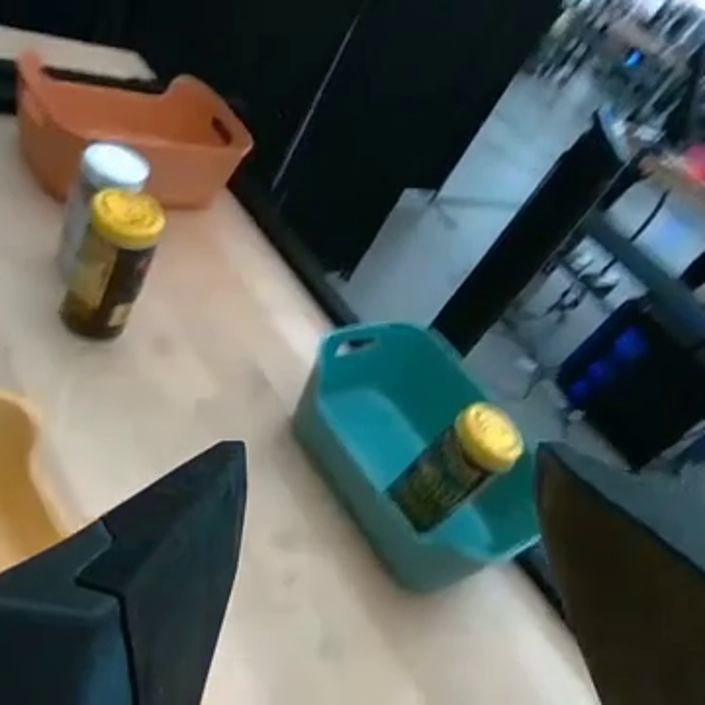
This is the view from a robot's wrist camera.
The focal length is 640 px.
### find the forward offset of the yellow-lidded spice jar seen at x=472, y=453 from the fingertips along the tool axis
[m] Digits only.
0.283

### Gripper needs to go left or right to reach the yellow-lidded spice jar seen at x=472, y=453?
right

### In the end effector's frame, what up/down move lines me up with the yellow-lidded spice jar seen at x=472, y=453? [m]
down by 0.157

